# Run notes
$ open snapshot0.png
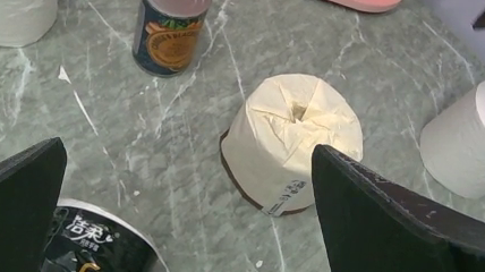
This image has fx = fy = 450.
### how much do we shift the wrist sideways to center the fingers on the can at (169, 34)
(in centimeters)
3.4 centimetres left

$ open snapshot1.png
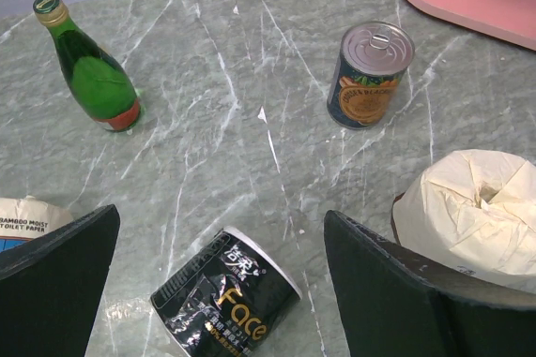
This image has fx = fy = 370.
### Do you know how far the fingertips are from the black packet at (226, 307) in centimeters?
Around 17.3 centimetres

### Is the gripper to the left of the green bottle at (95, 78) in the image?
Nope

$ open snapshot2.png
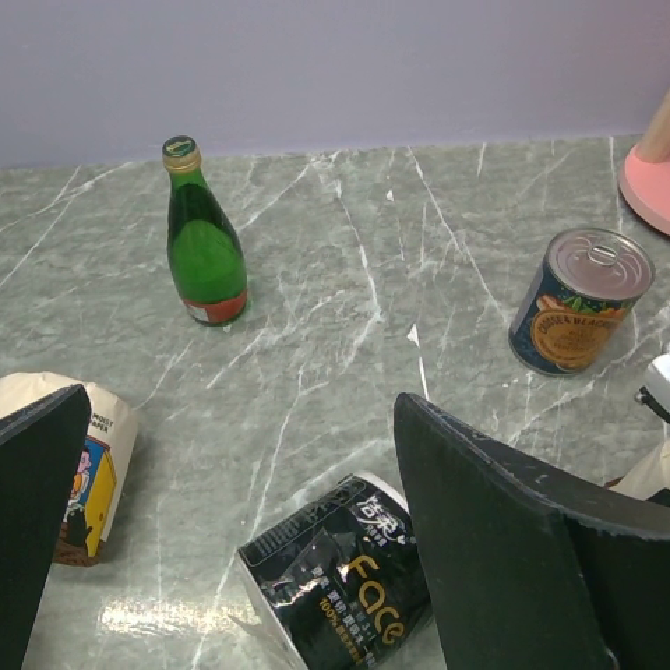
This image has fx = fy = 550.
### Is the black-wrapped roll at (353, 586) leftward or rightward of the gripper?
Right

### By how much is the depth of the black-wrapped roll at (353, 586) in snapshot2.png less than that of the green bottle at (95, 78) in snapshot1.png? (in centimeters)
10.2 centimetres

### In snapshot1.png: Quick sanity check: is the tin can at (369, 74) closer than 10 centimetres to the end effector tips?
Nope

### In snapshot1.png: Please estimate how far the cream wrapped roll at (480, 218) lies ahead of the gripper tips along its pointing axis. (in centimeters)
Around 7.3 centimetres

